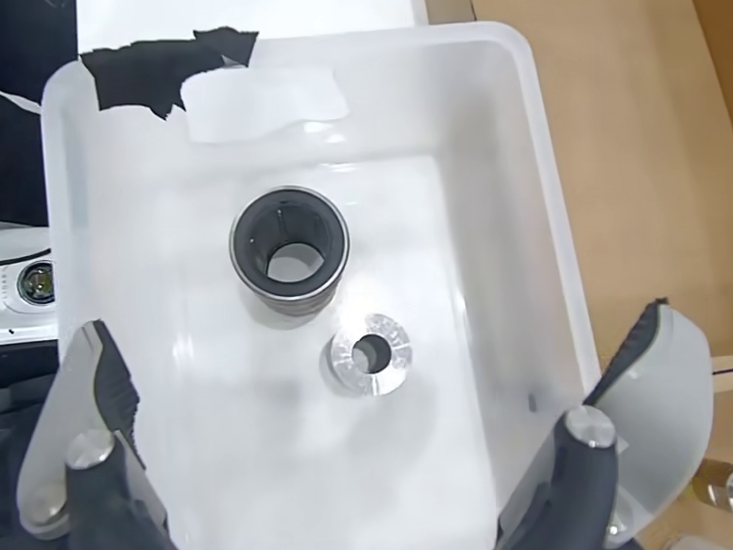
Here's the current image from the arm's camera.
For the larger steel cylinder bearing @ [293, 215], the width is 0.053 m.
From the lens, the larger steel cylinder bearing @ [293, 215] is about 0.210 m away.
